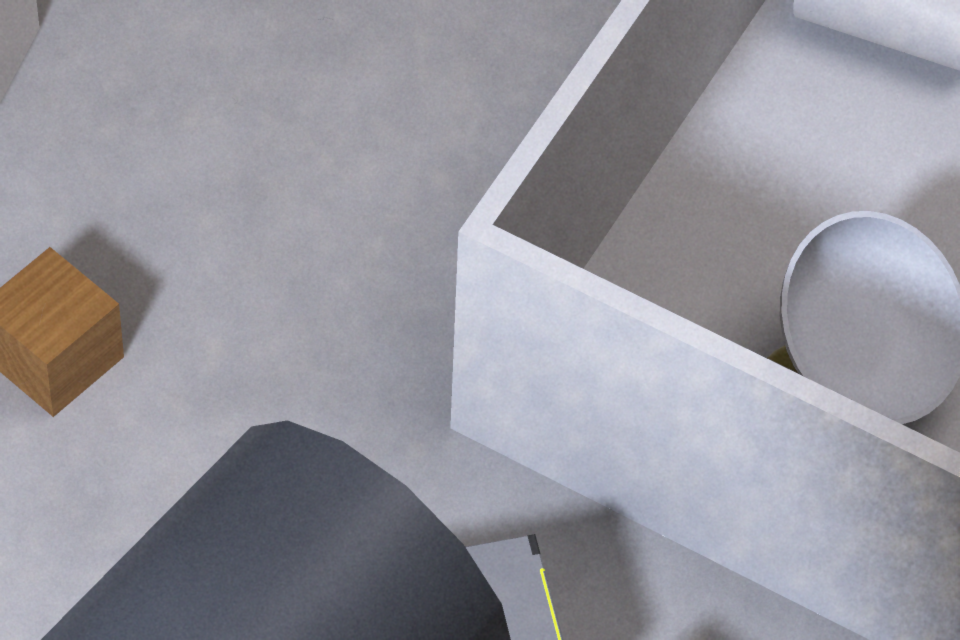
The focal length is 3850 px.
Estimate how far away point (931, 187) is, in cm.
196.1
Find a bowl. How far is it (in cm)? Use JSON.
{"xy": [873, 314], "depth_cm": 186.9}
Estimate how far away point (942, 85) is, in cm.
199.6
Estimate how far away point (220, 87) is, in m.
1.99
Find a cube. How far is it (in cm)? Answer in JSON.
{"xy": [56, 331], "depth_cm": 184.5}
